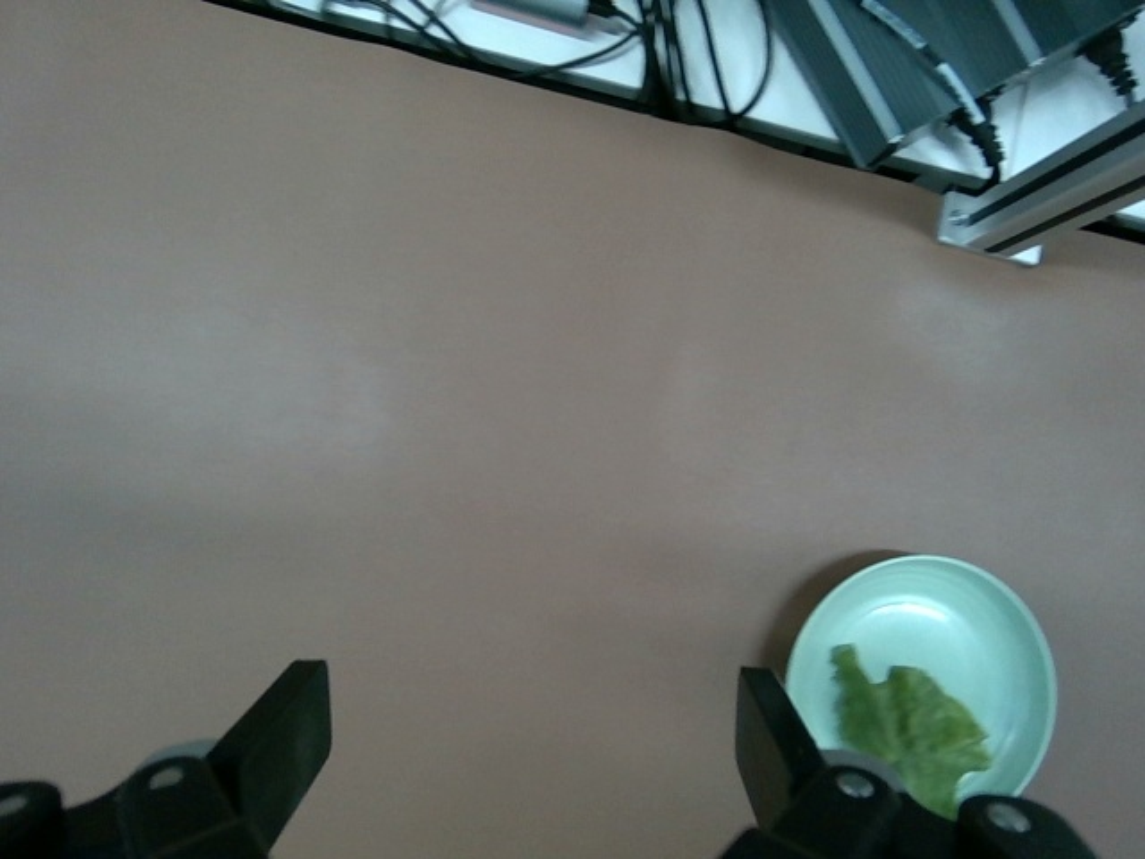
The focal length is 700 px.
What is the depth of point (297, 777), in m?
0.135
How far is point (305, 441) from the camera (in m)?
0.478
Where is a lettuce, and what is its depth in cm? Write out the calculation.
Location: (900, 720)
Edge pixels: (833, 666), (966, 772)
Apparent size = √((966 − 833)² + (772 − 666)²) = 170 px
True size ≈ 11.4 cm
Distance = focal length × true size / apparent size = 700 × 11.4 / 170 = 46.9 cm
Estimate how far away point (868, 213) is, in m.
0.517
